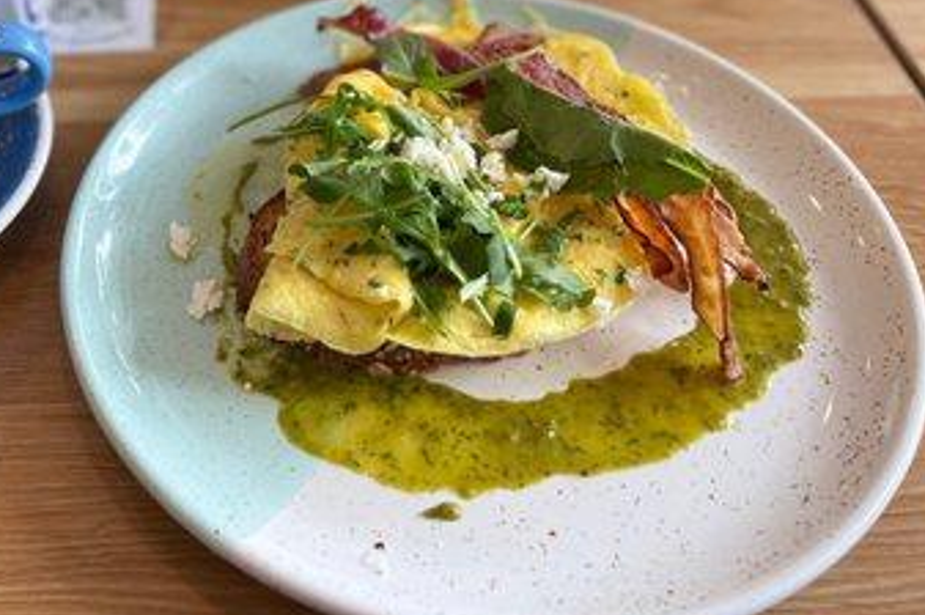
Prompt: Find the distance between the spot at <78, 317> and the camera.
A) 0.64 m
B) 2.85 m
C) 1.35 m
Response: A)

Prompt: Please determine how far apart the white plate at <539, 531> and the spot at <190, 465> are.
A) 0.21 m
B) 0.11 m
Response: B)

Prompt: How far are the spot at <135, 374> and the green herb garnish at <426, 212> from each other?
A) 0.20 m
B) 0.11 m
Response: B)

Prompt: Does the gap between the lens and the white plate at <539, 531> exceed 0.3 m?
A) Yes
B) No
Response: A)

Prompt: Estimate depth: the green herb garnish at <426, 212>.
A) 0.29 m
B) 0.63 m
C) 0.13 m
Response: B)

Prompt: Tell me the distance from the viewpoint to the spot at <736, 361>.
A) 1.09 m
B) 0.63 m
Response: B)

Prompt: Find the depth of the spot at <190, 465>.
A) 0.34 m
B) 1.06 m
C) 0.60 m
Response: C)

